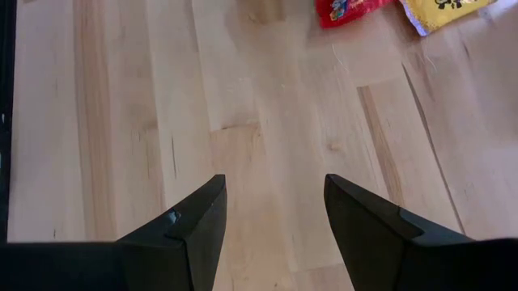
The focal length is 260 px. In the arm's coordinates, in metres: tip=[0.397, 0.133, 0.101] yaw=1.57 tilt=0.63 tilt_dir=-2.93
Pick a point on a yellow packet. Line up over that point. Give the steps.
Yellow packet: pixel (430, 13)
Where the gripper would land: (290, 200)
Error right in the picture ≈ 0.125 m
Error up in the picture ≈ 0.156 m
Picture right, in the arm's axes = (cos(yaw), sin(yaw)) = (cos(1.57), sin(1.57)) = (0.001, 1.000)
Picture up, in the arm's axes = (-sin(yaw), cos(yaw)) = (-1.000, 0.001)
Move = error right * picture right + error up * picture up = 0.125 * (0.001, 1.000) + 0.156 * (-1.000, 0.001) = (-0.156, 0.125) m
New position = tip + move = (0.397, 0.133) + (-0.156, 0.125) = (0.241, 0.258) m
Distance to move = sqrt((-0.156)^2 + 0.125^2) = 0.200 m
Lined up before the move (within 0.02 m)? 0.200 >= 0.02, so no
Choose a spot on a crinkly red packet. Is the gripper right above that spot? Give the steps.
Crinkly red packet: pixel (338, 11)
Where the gripper would land: (290, 200)
Error right in the picture ≈ 0.048 m
Error up in the picture ≈ 0.164 m
Picture right, in the arm's axes = (cos(yaw), sin(yaw)) = (cos(1.57), sin(1.57)) = (0.001, 1.000)
Picture up, in the arm's axes = (-sin(yaw), cos(yaw)) = (-1.000, 0.001)
Move = error right * picture right + error up * picture up = 0.048 * (0.001, 1.000) + 0.164 * (-1.000, 0.001) = (-0.164, 0.048) m
New position = tip + move = (0.397, 0.133) + (-0.164, 0.048) = (0.233, 0.181) m
Distance to move = sqrt((-0.164)^2 + 0.048^2) = 0.171 m
Lined up (within 0.02 m)? 0.171 >= 0.02, so no
